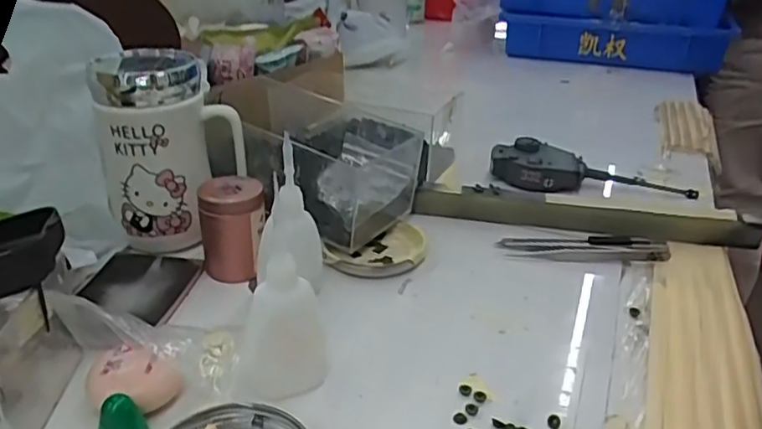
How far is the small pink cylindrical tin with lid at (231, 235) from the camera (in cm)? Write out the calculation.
Edge pixels: (226, 176), (237, 283)
Real size ≈ 7.7 cm
Size in pixels = √((237 − 226)² + (283 − 176)²) = 108 px
Focal length ≈ 630 px
Depth = focal length × real size / size in pixels = 630 × 7.7 / 108 = 44.9 cm
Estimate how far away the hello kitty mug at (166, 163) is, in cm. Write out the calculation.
Edge pixels: (164, 48), (164, 253)
Real size ≈ 15.2 cm
Size in pixels = 253 − 48 = 205 px
Depth = focal length × real size / size in pixels = 630 × 15.2 / 205 = 46.7 cm
